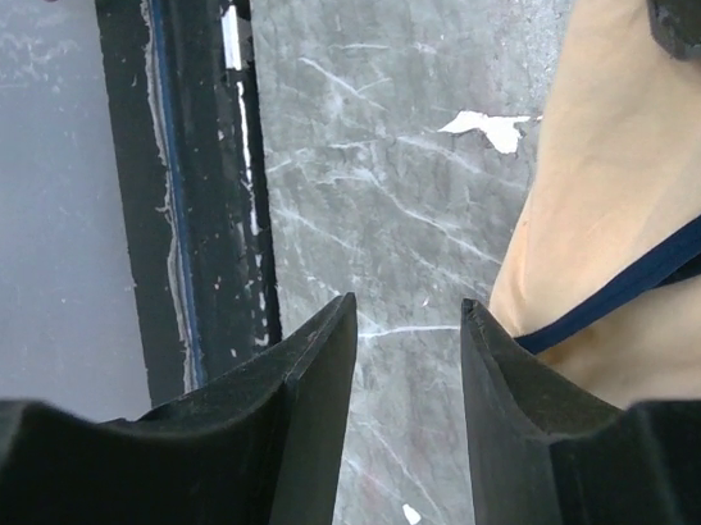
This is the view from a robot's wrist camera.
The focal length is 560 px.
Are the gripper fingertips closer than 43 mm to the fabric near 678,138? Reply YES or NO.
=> NO
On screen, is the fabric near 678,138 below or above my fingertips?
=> above
